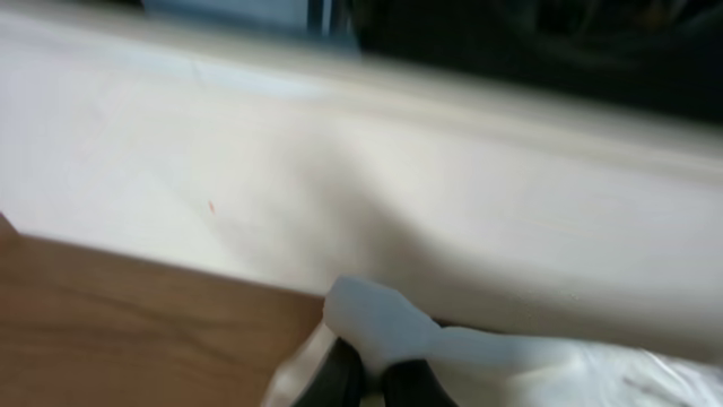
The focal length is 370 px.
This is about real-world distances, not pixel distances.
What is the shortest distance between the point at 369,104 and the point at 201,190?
25.5 centimetres

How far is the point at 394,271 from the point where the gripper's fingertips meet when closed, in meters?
0.443

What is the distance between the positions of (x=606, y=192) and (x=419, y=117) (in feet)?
0.703

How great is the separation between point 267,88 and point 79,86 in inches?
8.27

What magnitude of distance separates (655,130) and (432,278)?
314 millimetres

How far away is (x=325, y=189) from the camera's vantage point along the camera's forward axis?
437mm

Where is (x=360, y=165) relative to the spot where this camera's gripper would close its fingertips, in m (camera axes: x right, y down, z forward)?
(-0.003, -0.076, 0.309)

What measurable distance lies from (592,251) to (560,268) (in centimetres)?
4.6

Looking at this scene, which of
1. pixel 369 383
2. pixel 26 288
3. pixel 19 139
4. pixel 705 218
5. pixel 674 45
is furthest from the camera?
pixel 26 288

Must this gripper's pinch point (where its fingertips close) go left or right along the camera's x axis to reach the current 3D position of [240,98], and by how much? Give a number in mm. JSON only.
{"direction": "left", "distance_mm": 125}

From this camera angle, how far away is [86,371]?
0.479 m

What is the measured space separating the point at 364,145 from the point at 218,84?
15.7cm

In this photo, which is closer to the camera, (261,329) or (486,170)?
(486,170)

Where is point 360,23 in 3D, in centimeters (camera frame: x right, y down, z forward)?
(-0.4, -16.9, 34.2)

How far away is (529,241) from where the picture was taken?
44.8cm

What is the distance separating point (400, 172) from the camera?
404 mm

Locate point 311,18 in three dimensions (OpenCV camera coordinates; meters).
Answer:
(-0.051, -0.175, 0.344)

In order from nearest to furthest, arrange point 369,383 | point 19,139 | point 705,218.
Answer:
point 369,383 < point 705,218 < point 19,139

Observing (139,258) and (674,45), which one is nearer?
(674,45)

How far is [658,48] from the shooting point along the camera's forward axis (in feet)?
1.063

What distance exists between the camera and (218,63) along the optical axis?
1.157 feet

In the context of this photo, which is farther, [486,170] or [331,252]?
[331,252]

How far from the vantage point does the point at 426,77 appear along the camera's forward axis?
36.4 centimetres

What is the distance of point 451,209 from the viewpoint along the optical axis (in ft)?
1.414

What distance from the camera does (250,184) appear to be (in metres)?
0.451

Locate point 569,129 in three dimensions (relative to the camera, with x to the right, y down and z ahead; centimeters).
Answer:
(19.9, -7.2, 35.4)

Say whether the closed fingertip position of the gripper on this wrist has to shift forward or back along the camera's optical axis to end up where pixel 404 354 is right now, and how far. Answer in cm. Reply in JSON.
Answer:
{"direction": "back", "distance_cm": 2.4}
